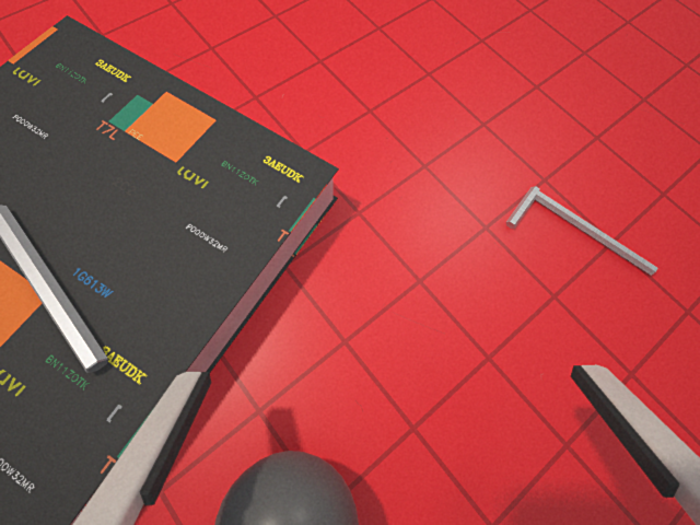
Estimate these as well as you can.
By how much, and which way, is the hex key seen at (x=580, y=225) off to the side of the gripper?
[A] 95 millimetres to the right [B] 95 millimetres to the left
A

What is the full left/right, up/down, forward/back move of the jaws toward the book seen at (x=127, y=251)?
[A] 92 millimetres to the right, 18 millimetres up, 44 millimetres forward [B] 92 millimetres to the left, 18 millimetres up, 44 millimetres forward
B

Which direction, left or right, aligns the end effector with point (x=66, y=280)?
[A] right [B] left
B

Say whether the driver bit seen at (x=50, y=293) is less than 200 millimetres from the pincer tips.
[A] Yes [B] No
A

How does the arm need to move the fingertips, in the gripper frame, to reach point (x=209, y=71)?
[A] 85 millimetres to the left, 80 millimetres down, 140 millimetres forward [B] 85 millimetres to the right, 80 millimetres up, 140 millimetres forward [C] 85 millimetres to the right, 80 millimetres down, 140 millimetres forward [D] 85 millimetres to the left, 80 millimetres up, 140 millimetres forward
D

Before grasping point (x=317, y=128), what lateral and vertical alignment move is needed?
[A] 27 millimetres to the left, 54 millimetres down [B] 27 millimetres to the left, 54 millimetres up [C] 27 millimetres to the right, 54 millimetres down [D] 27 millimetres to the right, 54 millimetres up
B

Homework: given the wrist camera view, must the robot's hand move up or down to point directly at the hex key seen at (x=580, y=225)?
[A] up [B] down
A

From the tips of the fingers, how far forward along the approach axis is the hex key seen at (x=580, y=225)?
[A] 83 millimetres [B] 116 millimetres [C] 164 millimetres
A

